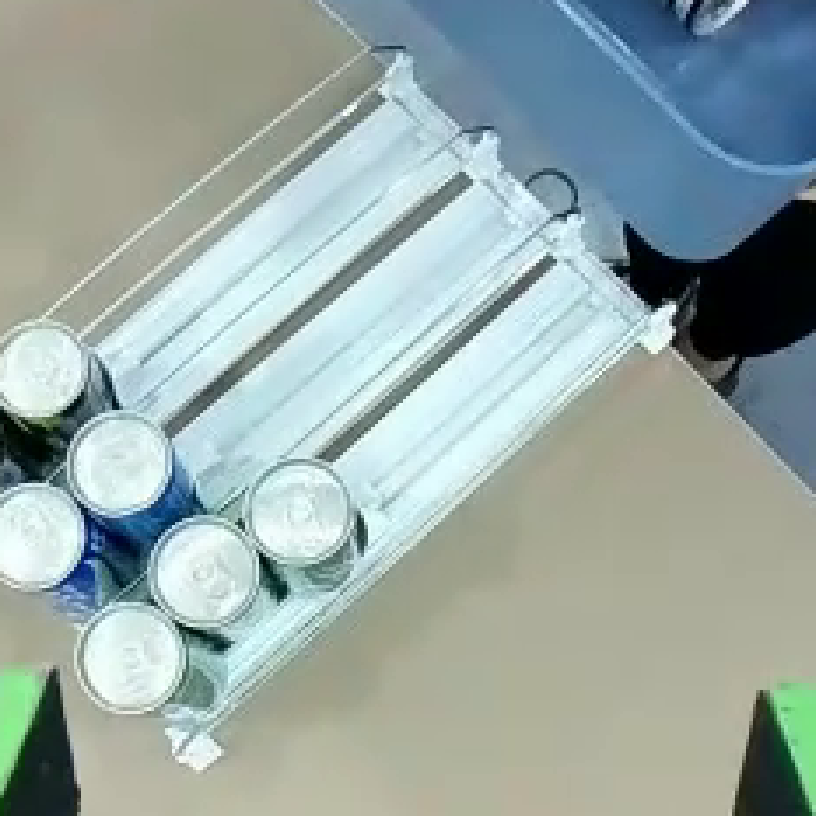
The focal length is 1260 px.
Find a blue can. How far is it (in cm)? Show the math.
Pixel: (127, 481)
Endpoints: (85, 511), (169, 448)
Size in the image = sqrt((169 - 85)^2 + (511 - 448)^2) = 105 px
Physical size ≈ 5.0 cm
Depth = focal length * physical size / size in the image = 1260 * 5.0 / 105 = 60.0 cm
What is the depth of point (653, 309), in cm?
74.4
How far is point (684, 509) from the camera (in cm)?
72.0
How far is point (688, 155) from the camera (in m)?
0.457
